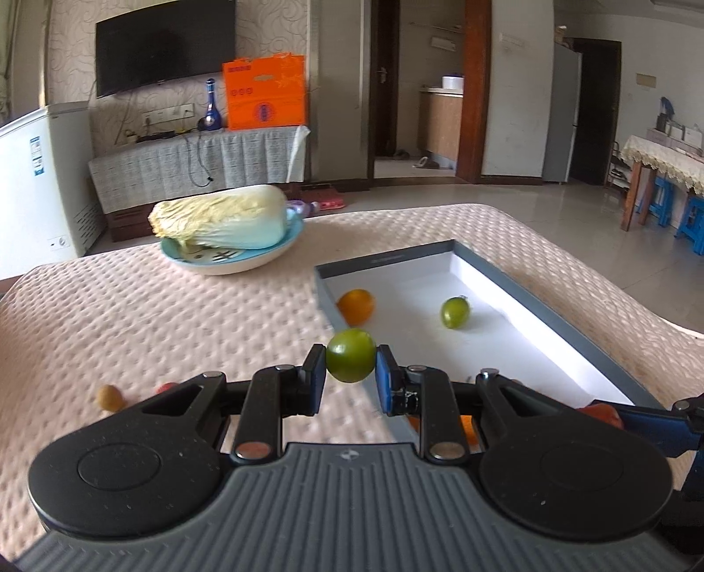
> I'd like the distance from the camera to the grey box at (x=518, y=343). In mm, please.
278 millimeters
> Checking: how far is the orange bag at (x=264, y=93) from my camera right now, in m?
1.412 meters
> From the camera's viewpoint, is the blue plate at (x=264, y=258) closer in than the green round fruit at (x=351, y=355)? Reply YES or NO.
NO
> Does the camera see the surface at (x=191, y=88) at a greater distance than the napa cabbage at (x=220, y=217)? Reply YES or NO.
YES
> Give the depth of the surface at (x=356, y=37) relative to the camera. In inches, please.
67.5 inches
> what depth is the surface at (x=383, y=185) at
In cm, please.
242.7 centimeters
